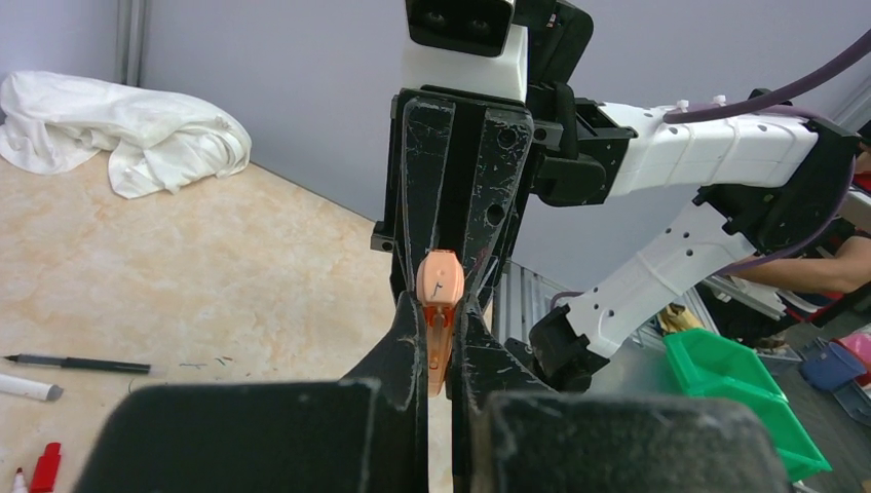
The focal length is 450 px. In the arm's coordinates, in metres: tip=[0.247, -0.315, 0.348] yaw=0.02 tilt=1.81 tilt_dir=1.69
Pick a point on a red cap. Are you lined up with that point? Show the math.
Red cap: at (49, 461)
Spot straight below the gripper: (442, 304)
Offset right in the image ≈ -0.053 m
Offset up in the image ≈ -0.095 m
Image right, in the arm's axes = (cos(yaw), sin(yaw)) = (cos(0.02), sin(0.02)) = (1.000, 0.020)
Image up, in the arm's axes = (-sin(yaw), cos(yaw)) = (-0.020, 1.000)
Move = offset right × image right + offset up × image up = -0.053 × (1.000, 0.020) + (-0.095) × (-0.020, 1.000) = (-0.051, -0.096) m
Target = tip + move = (0.247, -0.315) + (-0.051, -0.096) = (0.196, -0.411) m
Distance to move = √((-0.051)² + (-0.096)²) = 0.109 m
Lined up (within 0.02 m)? 0.109 ≥ 0.02, so no
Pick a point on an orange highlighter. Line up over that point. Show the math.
Orange highlighter: at (440, 276)
Spot straight below the gripper: (442, 304)
Offset right in the image ≈ -0.005 m
Offset up in the image ≈ -0.002 m
Image right, in the arm's axes = (cos(yaw), sin(yaw)) = (cos(0.02), sin(0.02)) = (1.000, 0.020)
Image up, in the arm's axes = (-sin(yaw), cos(yaw)) = (-0.020, 1.000)
Move = offset right × image right + offset up × image up = -0.005 × (1.000, 0.020) + (-0.002) × (-0.020, 1.000) = (-0.005, -0.002) m
Target = tip + move = (0.247, -0.315) + (-0.005, -0.002) = (0.242, -0.317) m
Distance to move = √((-0.005)² + (-0.002)²) = 0.005 m
Lined up before moving (within 0.02 m)? 0.005 < 0.02, so yes
